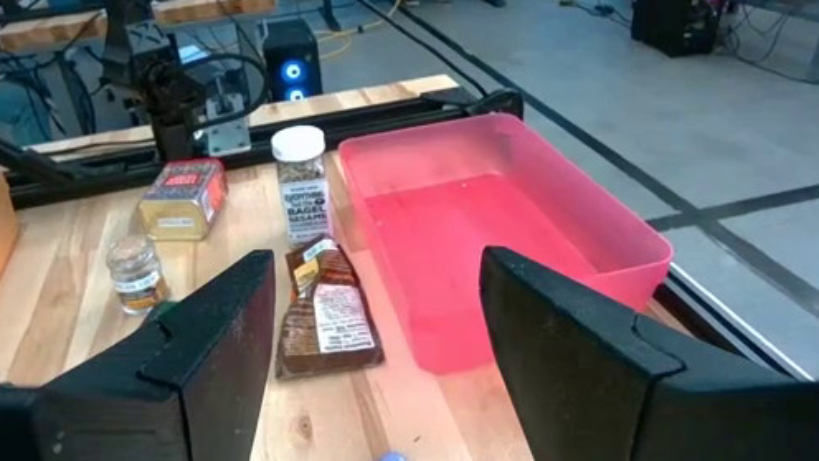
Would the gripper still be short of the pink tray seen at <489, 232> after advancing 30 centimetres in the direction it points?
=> Yep.
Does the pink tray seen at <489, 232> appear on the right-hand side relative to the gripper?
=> Yep.
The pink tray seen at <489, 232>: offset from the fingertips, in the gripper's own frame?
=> Right 13.2 centimetres, down 16.3 centimetres, forward 37.8 centimetres.
